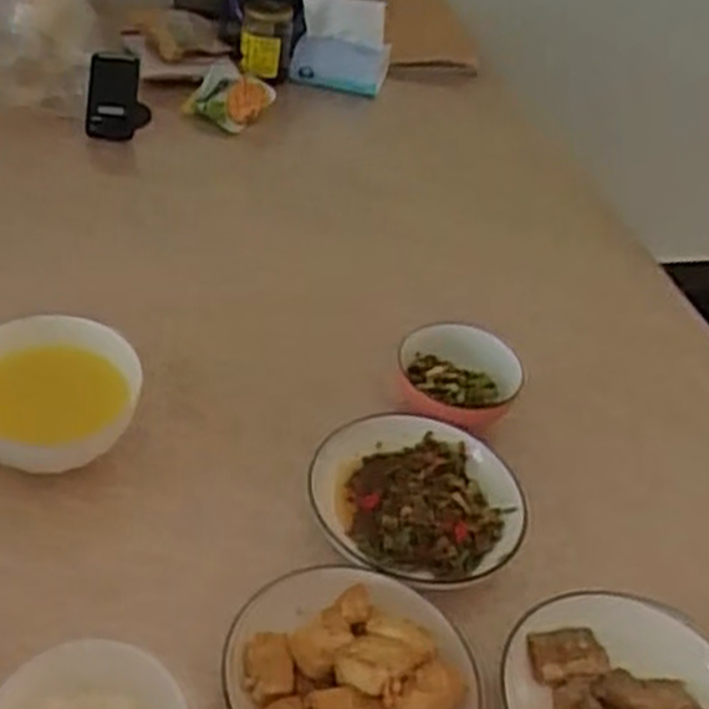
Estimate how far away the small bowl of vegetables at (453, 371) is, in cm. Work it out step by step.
Opposite edges: (399, 377), (524, 377)
Actual size ≈ 11.5 cm
Apparent size = 524 − 399 = 125 px
Focal length ≈ 960 px
Distance from the camera = focal length × actual size / apparent size = 960 × 11.5 / 125 = 88.3 cm
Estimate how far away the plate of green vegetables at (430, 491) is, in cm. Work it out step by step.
Opposite edges: (309, 502), (525, 502)
Actual size ≈ 18.0 cm
Apparent size = 525 − 309 = 216 px
Distance from the camera = focal length × actual size / apparent size = 960 × 18.0 / 216 = 80.0 cm
